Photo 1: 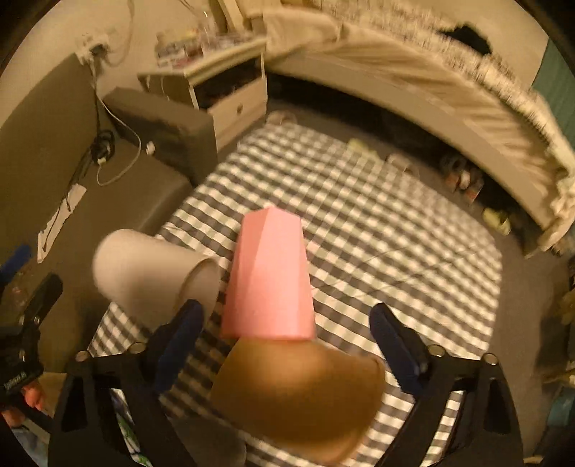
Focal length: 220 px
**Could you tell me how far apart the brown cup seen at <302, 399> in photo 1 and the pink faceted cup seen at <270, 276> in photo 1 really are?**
76 mm

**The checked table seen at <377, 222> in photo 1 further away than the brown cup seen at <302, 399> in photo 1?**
yes

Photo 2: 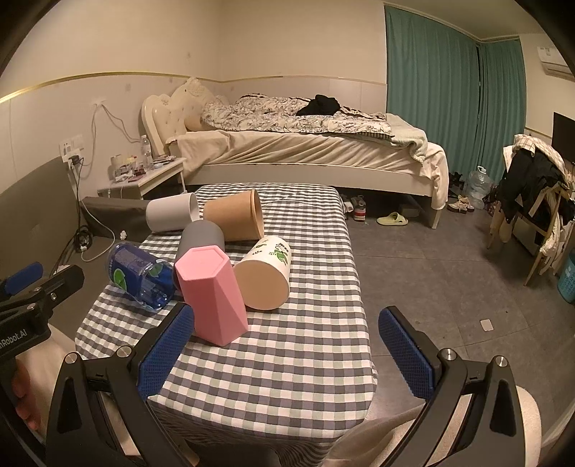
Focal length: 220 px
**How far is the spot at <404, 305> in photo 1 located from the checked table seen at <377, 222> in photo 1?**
88 mm

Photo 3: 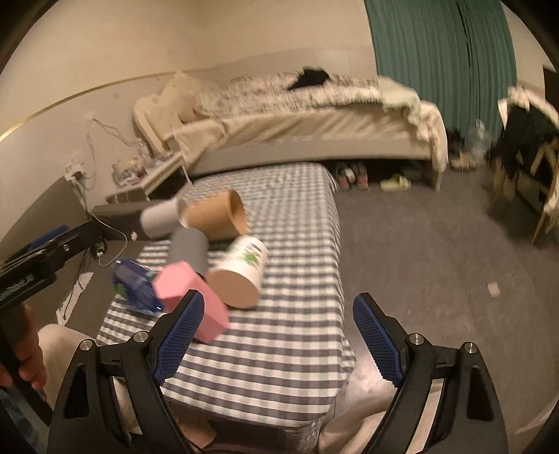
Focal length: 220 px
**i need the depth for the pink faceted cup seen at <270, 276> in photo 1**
138 mm

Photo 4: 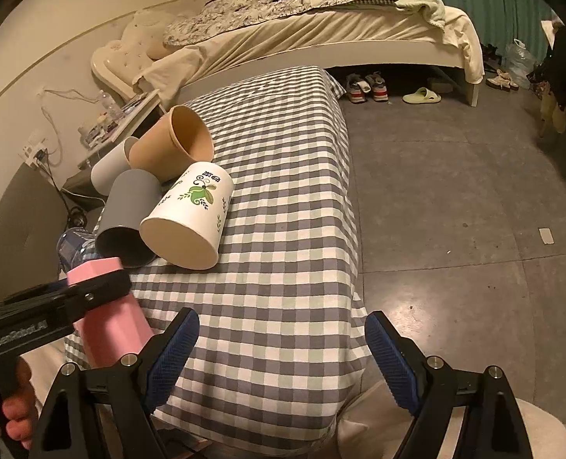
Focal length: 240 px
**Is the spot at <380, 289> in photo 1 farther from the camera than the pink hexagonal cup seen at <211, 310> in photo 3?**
no

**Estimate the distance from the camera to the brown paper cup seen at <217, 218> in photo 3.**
333 mm

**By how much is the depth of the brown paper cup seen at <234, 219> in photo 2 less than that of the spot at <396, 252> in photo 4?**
344 mm

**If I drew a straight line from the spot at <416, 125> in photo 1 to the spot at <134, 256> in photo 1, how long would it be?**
1312 mm

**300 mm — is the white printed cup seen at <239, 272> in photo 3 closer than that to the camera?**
yes

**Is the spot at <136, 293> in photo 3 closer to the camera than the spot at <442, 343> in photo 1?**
no

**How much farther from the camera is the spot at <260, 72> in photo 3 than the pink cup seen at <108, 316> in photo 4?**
1957 mm

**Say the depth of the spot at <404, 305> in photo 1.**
181 mm

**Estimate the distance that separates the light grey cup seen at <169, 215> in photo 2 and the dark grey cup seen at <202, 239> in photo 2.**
160 mm

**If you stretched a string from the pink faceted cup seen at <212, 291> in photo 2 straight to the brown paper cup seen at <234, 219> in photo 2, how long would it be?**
167 mm

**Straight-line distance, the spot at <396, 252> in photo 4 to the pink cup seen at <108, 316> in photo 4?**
721 mm

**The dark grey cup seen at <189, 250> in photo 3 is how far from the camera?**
287 mm

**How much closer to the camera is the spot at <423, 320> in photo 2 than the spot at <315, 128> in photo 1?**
230 mm

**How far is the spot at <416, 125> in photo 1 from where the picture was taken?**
938 mm

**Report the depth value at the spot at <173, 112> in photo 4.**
239 mm

